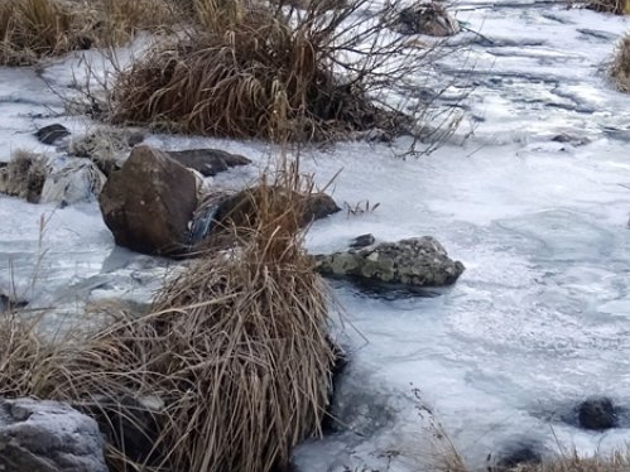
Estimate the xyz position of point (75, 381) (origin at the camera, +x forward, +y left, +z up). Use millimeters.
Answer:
(4015, 692, -420)

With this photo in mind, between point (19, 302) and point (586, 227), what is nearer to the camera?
point (19, 302)

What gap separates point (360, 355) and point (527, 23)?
17.1 ft

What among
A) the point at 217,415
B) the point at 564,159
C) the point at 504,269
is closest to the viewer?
the point at 217,415

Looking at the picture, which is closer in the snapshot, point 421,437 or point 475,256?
point 421,437

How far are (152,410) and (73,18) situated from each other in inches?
169

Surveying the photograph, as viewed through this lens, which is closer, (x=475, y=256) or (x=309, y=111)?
(x=475, y=256)

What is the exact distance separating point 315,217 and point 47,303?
1239 mm

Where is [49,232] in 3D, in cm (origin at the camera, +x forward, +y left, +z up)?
(541, 103, 1)

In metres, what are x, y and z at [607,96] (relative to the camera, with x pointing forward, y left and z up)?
(7.44, -1.61, 0.77)

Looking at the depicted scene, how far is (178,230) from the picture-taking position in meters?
5.24

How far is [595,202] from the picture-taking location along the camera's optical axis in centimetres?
580

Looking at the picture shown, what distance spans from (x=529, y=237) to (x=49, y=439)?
246cm

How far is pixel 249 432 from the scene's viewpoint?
3984 millimetres

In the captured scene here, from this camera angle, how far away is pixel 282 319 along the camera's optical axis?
4.24m

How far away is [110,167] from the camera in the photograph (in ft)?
19.6

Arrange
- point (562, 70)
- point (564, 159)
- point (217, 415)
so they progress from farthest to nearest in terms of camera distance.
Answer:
point (562, 70), point (564, 159), point (217, 415)

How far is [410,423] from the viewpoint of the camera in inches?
160

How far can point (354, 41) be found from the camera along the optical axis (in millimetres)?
6772

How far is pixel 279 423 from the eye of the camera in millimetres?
4032

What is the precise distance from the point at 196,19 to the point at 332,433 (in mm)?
3551

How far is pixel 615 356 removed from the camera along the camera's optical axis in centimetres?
443

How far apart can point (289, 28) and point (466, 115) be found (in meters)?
1.04
